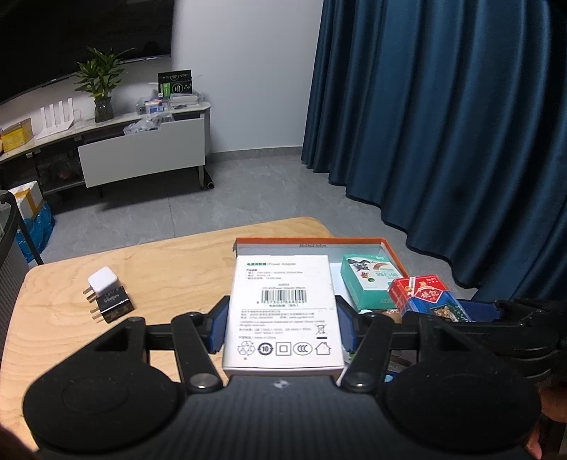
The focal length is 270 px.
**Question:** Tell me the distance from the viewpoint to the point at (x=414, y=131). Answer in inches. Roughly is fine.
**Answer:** 34 in.

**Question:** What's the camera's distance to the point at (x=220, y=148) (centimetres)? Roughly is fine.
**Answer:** The point at (x=220, y=148) sits about 143 cm away.

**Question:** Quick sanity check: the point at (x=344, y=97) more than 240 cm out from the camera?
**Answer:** nope

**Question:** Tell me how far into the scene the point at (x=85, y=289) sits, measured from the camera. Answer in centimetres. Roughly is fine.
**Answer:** Close to 28 cm.

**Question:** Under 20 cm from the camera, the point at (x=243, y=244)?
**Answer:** nope

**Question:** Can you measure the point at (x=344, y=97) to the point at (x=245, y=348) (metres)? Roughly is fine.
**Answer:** approx 1.36 m

